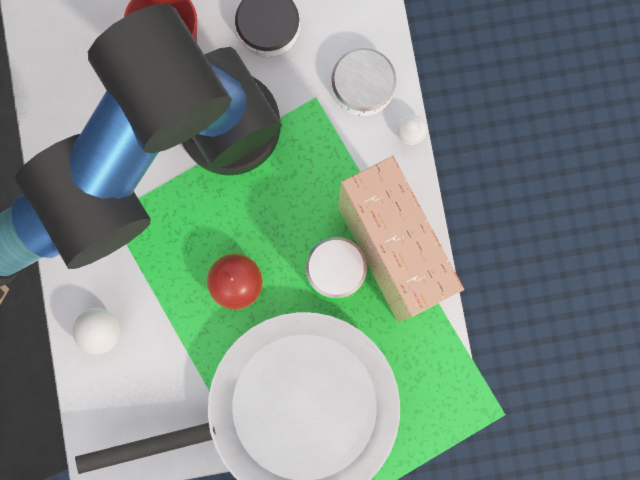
Need depth of the ball seen at 96,331 from the camera.
1.28 meters

Give the depth of the box seen at 397,240 relative to the camera.
1.14 meters

Distance of the can seen at 267,26 from the lens?
1.35 meters

Checking: how far is the spot at pixel 117,449 from my camera right now?
1.26 meters

